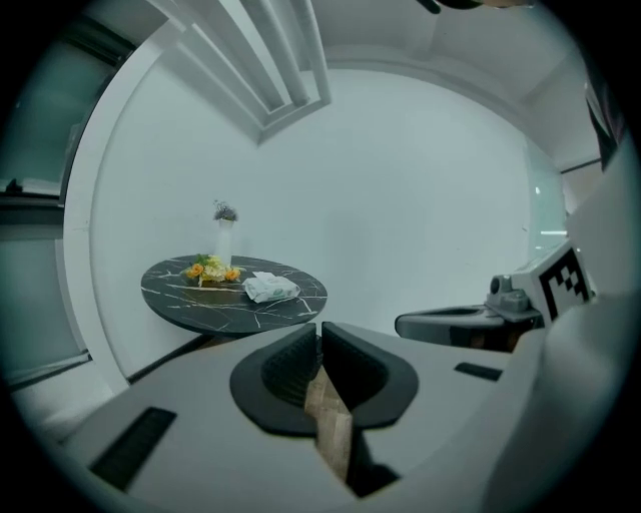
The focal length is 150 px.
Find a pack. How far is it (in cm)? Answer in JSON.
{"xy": [269, 288], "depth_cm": 48.1}
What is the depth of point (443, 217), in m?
0.78
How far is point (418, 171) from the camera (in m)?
0.80
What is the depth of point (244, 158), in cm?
95.0
